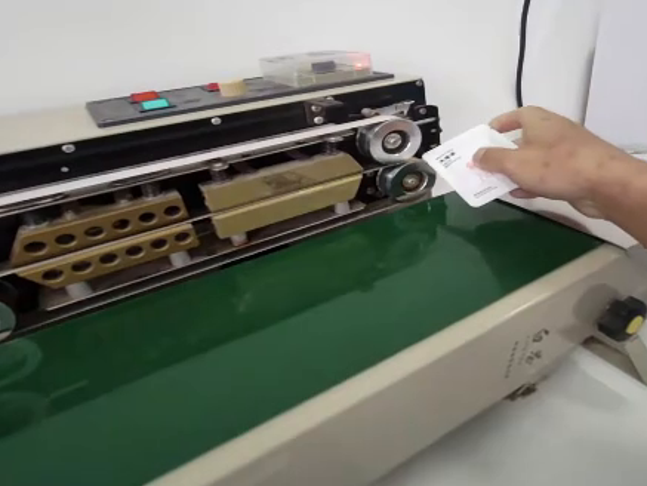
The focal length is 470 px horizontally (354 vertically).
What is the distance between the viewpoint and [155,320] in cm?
34.9

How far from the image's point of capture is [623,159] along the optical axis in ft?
0.748

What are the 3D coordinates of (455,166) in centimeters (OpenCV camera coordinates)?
(10.1, -7.5, 34.4)

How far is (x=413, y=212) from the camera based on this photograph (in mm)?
399

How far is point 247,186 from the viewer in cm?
31.9

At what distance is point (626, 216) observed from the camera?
0.237 meters

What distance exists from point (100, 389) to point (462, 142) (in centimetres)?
32.8

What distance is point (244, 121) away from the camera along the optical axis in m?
0.329

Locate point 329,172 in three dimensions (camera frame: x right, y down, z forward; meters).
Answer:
(0.005, -0.067, 0.337)

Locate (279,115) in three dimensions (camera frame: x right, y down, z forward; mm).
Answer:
(-33, -123, 338)

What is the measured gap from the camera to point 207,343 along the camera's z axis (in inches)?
14.42

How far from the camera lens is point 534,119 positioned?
28.0 centimetres

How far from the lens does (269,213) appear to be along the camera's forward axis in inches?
13.50
